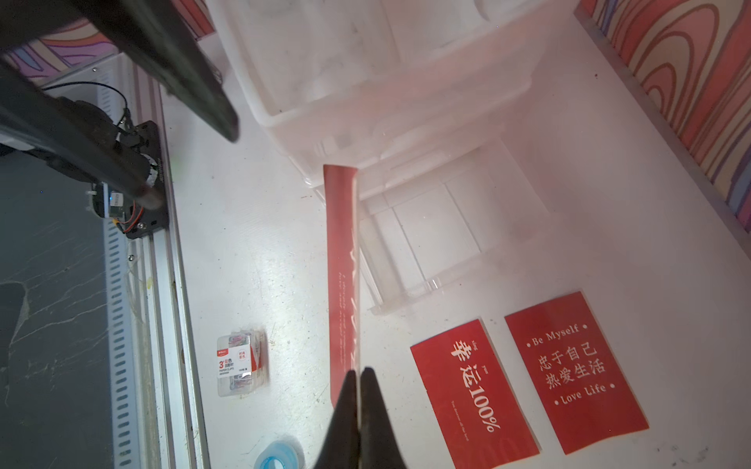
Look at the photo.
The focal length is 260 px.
Looking at this photo, what's the depth of the card at (593,409)?
0.299 m
In the real world, how wide is the card at (593,409)?
0.095 m
